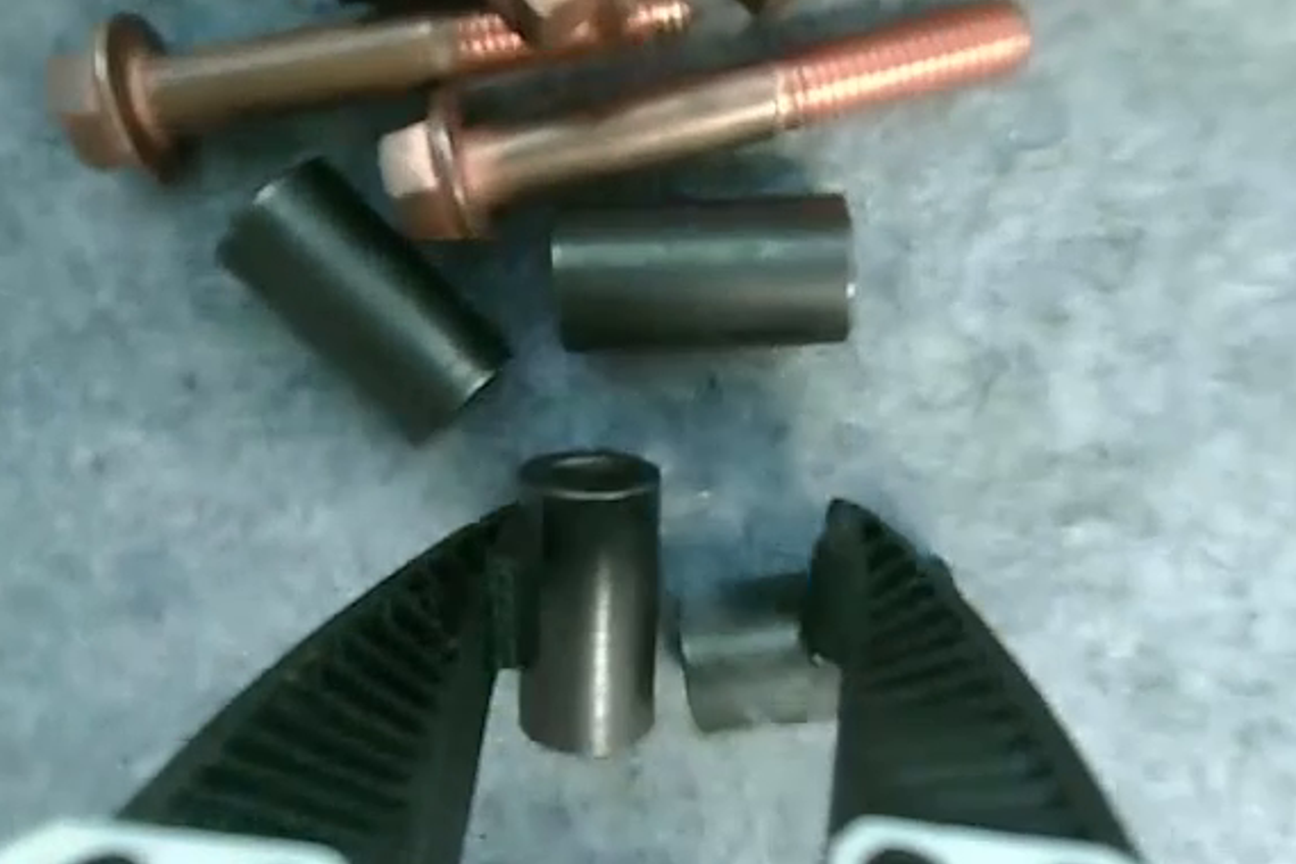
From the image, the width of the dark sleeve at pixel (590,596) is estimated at 15 mm.
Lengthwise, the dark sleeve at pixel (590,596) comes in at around 36 mm.
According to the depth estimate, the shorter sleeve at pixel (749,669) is 129 mm from the camera.
